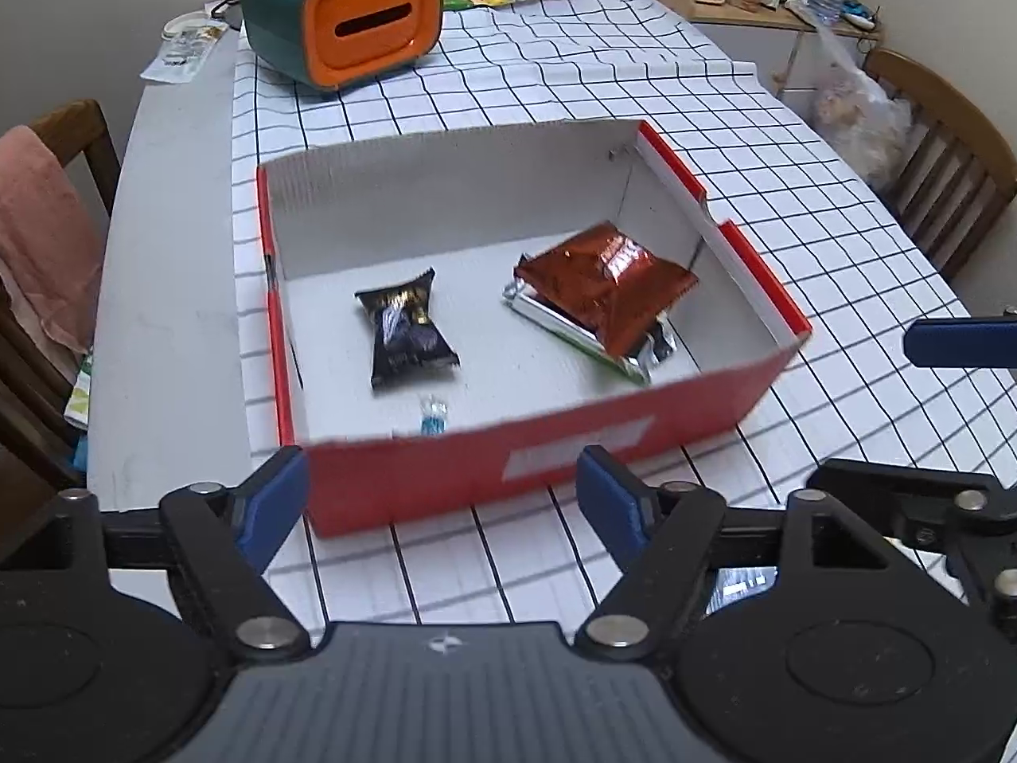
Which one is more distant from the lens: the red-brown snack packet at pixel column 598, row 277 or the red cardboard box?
The red cardboard box.
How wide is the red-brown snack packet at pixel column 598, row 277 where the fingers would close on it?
Approx. 76 millimetres.
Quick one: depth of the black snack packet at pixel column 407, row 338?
Approx. 373 millimetres.
